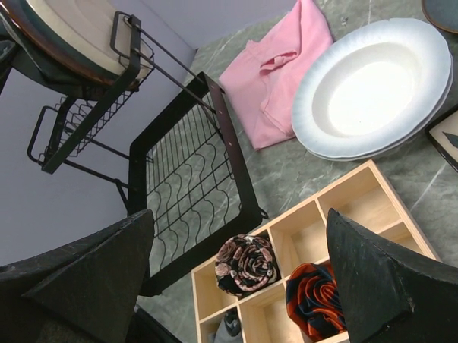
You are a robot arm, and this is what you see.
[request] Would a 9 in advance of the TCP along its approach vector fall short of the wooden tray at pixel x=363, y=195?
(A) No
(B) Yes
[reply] A
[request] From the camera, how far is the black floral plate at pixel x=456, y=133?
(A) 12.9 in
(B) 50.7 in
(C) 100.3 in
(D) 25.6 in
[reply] A
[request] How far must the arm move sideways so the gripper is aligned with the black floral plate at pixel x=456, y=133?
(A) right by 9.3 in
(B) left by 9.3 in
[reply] A
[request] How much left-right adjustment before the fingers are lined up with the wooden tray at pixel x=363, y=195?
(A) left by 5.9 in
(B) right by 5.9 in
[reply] B
